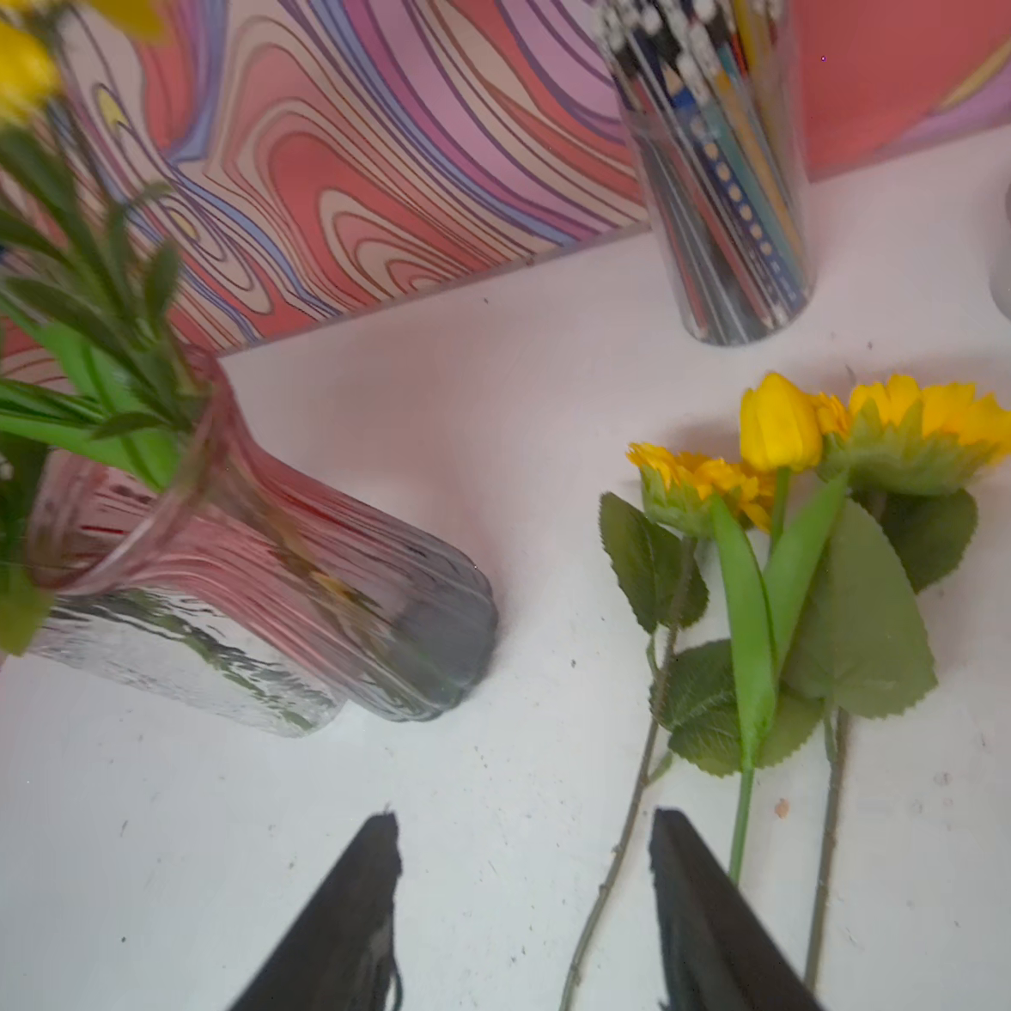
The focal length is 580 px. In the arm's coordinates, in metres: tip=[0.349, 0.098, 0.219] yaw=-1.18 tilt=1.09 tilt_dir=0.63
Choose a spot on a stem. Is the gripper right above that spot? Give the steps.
Stem: at (690, 542)
Where the gripper would land: (728, 890)
Offset right in the image ≈ 0.009 m (as if seen from straight overhead; perspective puts the point's pixel left of the landing spot)
Offset up in the image ≈ 0.151 m
Image right, in the arm's axes = (cos(yaw), sin(yaw)) = (cos(-1.18), sin(-1.18)) = (0.381, -0.925)
Image up, in the arm's axes = (-sin(yaw), cos(yaw)) = (0.925, 0.381)
Move = offset right × image right + offset up × image up = 0.009 × (0.381, -0.925) + 0.151 × (0.925, 0.381) = (0.143, 0.049) m
New position = tip + move = (0.349, 0.098) + (0.143, 0.049) = (0.492, 0.147) m
Length of the move = √(0.143² + 0.049²) = 0.151 m
Lined up (within 0.02 m)? 0.151 ≥ 0.02, so no
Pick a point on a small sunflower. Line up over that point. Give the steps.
Small sunflower: at (913, 438)
Where the gripper would land: (728, 890)
Offset right in the image ≈ 0.114 m
Offset up in the image ≈ 0.152 m
Image right, in the arm's axes = (cos(yaw), sin(yaw)) = (cos(-1.18), sin(-1.18)) = (0.381, -0.925)
Image up, in the arm's axes = (-sin(yaw), cos(yaw)) = (0.925, 0.381)
Move = offset right × image right + offset up × image up = 0.114 × (0.381, -0.925) + 0.152 × (0.925, 0.381) = (0.184, -0.048) m
New position = tip + move = (0.349, 0.098) + (0.184, -0.048) = (0.533, 0.050) m
Length of the move = √(0.184² + (-0.048)²) = 0.190 m
Lined up already (within 0.02 m)? 0.190 ≥ 0.02, so no
